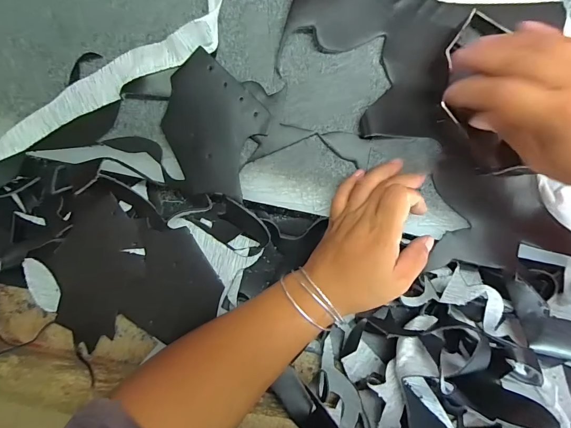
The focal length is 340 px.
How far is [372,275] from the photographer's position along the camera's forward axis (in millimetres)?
287

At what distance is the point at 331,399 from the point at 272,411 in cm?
6.2

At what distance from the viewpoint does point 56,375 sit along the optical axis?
31.6 cm

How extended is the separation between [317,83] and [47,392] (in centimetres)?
38.6

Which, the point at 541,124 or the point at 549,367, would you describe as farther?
the point at 549,367

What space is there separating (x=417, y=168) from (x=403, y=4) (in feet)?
0.521

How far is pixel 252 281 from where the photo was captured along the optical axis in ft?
1.230

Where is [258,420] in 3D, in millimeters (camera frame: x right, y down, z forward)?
(-26, 194, 320)

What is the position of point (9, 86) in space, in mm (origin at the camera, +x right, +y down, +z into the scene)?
(-290, -134, 349)

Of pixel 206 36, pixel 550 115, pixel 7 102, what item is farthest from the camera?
pixel 7 102

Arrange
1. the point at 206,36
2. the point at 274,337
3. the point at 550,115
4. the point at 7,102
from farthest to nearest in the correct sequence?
the point at 7,102, the point at 206,36, the point at 274,337, the point at 550,115

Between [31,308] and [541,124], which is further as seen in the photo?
[31,308]

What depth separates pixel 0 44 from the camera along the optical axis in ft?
1.114

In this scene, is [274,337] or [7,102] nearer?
[274,337]

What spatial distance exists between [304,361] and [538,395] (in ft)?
0.741

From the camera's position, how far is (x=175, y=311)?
0.349 metres

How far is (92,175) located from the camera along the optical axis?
1.037ft

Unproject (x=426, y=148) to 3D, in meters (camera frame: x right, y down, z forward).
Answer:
(0.137, -0.064, 0.338)

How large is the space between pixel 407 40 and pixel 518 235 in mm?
217

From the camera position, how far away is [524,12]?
1.113 ft

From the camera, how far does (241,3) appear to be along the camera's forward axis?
0.331 meters

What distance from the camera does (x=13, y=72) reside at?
13.45 inches

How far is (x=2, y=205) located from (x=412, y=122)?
43.0cm
